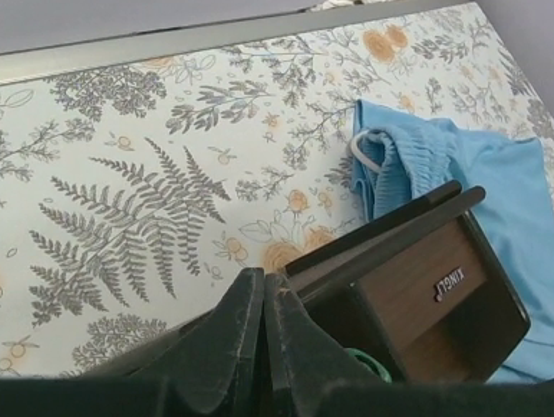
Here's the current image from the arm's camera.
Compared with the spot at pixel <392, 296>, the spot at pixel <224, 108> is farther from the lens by 6.8 inches.
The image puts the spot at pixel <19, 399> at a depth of 1.3 inches.
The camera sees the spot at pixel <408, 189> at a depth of 17.1 inches.
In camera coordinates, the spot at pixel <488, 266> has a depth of 11.9 inches.
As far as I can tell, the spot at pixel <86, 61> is 15.4 inches from the camera.
